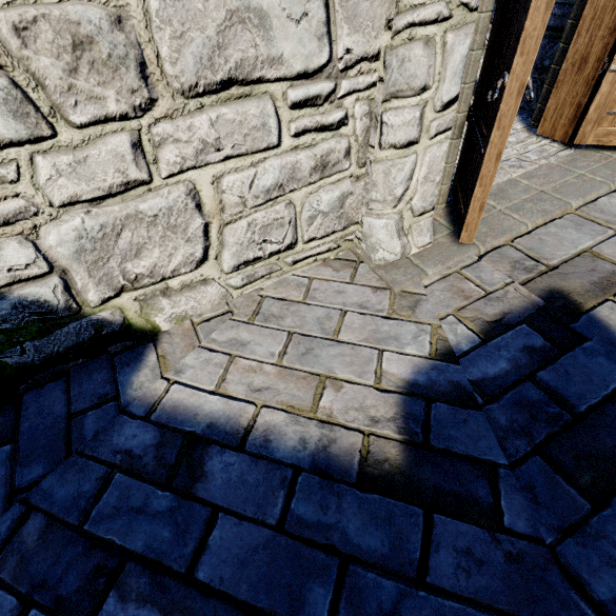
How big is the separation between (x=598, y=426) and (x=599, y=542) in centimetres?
55

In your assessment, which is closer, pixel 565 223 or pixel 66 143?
pixel 66 143

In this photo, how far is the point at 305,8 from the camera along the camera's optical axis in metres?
1.57

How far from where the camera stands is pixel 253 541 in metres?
1.50

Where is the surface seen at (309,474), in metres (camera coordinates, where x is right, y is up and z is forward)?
(0.00, -0.80, 1.65)

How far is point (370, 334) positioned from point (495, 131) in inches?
55.5

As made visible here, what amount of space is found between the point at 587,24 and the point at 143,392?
15.7ft

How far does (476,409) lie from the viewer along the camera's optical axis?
1814 millimetres

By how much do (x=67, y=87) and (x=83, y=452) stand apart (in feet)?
5.83

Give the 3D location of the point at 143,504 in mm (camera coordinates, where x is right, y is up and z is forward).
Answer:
(-789, -942, 1619)

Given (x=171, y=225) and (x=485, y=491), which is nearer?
(x=485, y=491)

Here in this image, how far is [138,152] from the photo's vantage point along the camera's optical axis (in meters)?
1.60

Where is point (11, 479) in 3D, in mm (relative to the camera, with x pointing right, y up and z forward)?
(-1571, -905, 1762)

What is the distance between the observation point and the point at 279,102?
1.78m

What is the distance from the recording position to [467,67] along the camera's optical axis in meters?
2.19

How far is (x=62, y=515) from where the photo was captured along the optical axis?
1617 mm

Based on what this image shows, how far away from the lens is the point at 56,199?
1561mm

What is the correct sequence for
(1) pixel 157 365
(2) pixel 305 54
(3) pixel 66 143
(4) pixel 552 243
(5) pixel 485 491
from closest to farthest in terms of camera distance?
(3) pixel 66 143 → (5) pixel 485 491 → (2) pixel 305 54 → (1) pixel 157 365 → (4) pixel 552 243

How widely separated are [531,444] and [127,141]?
7.97 ft

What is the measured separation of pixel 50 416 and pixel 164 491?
3.05 ft

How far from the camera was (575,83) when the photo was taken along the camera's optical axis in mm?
3322

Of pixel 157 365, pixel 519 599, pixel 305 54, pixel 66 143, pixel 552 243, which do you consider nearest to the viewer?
pixel 519 599

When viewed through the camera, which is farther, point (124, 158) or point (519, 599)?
point (124, 158)
